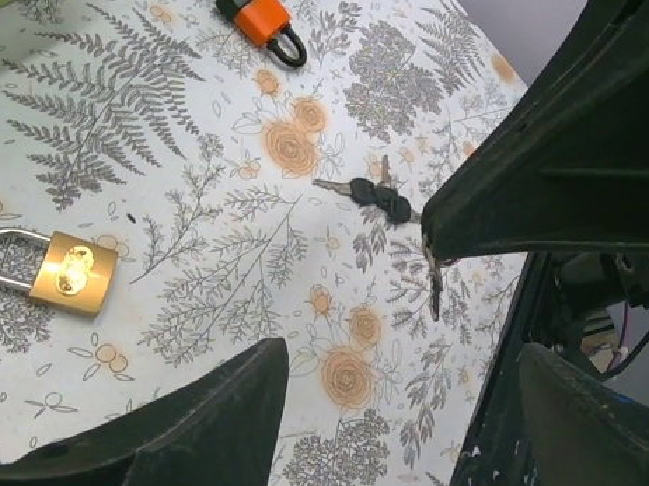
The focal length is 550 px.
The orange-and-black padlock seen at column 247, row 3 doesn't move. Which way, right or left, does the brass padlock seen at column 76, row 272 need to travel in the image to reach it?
Right.
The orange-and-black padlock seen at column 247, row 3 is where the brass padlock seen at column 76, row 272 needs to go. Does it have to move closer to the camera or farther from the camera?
Farther.
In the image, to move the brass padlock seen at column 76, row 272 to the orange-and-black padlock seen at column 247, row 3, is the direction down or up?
Up.
